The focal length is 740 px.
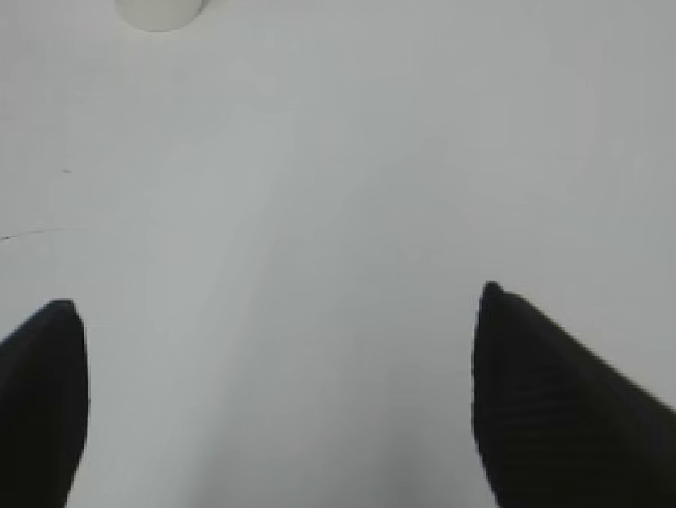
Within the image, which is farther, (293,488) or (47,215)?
(47,215)

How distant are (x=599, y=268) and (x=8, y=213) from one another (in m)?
0.296

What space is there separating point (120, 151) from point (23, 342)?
30.3cm

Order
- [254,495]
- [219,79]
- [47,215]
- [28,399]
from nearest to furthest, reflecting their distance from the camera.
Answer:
[28,399]
[254,495]
[47,215]
[219,79]

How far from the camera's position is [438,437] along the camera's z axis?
332 mm

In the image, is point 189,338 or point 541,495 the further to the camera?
point 189,338

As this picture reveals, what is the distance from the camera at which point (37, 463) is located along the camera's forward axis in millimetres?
98

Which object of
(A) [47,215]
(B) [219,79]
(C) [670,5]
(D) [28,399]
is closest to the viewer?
(D) [28,399]

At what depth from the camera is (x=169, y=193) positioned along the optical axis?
37.7cm

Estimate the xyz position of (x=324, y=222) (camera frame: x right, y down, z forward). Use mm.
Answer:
(-7, -16, 381)

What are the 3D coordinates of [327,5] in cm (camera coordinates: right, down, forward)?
(-0.7, -16.1, 47.1)

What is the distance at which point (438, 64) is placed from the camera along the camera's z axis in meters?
0.455

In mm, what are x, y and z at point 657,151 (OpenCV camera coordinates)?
(182, -60, 440)

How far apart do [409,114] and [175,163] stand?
5.44 inches

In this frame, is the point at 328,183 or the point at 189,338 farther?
the point at 328,183

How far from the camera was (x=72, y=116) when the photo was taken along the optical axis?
0.394 m

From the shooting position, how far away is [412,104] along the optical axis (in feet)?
1.425

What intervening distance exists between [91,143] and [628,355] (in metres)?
0.286

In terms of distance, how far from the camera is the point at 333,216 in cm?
38.4

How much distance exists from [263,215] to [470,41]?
0.627 feet

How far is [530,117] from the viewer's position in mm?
441

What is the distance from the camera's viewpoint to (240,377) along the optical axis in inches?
13.07

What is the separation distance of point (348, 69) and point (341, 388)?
7.88 inches
